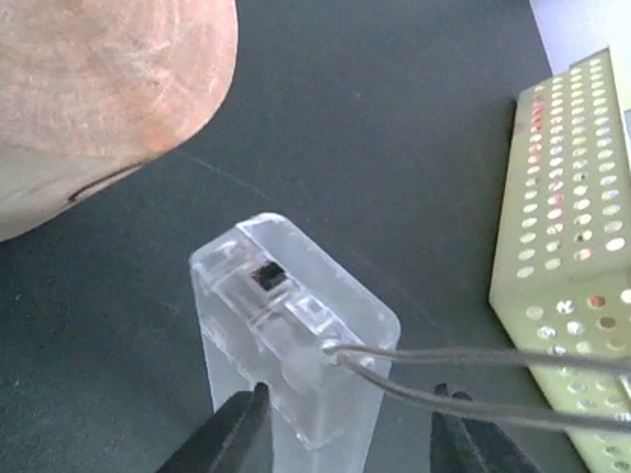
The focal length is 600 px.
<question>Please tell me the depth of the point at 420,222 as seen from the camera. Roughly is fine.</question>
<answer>277 millimeters</answer>
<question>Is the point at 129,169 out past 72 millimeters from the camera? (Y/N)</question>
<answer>Y</answer>
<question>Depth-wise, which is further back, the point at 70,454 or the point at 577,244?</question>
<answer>the point at 577,244</answer>
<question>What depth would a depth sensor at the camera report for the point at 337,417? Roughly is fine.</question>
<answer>95 millimeters</answer>
